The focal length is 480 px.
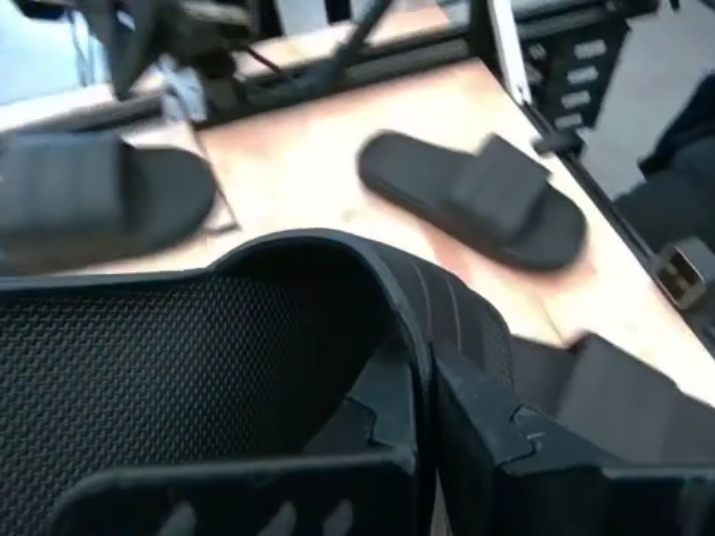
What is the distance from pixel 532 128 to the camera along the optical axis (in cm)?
59.4

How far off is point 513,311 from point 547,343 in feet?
0.193

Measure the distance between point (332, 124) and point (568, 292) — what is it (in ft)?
1.217

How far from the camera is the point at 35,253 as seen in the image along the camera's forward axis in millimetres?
317

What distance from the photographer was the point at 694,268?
0.397 m

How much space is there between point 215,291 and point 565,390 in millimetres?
298

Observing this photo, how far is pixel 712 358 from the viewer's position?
0.398 meters

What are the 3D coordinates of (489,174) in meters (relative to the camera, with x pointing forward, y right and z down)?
(0.476, 0.132, -0.093)

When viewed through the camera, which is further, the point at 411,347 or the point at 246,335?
the point at 246,335

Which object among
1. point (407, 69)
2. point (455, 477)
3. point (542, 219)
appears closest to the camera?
point (455, 477)

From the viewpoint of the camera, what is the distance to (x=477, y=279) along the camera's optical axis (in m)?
0.475

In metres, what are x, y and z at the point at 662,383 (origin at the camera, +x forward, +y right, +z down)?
(0.330, 0.216, 0.082)

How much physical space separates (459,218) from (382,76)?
295 mm

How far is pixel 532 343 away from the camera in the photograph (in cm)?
39.6

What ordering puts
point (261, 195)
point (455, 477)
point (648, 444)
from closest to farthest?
point (455, 477)
point (648, 444)
point (261, 195)

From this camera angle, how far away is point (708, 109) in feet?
2.478

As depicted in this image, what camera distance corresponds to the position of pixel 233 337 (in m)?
0.153

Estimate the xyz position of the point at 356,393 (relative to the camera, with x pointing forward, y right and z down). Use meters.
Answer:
(0.078, 0.000, 0.020)

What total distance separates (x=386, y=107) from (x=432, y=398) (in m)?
0.612

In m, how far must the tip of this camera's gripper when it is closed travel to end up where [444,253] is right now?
0.400

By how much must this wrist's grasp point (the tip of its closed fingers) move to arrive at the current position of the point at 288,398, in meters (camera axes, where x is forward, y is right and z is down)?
(0.049, -0.037, 0.022)

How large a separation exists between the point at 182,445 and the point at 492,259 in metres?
0.394

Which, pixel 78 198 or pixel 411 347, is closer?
pixel 411 347

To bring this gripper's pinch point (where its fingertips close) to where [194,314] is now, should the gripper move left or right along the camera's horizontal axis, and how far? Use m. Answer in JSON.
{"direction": "left", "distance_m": 0.065}

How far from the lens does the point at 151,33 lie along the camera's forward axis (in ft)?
1.213

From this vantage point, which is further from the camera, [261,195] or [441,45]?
[441,45]

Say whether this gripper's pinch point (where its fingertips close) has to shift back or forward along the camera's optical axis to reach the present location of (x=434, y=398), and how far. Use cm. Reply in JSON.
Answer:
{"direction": "back", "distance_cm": 2.1}
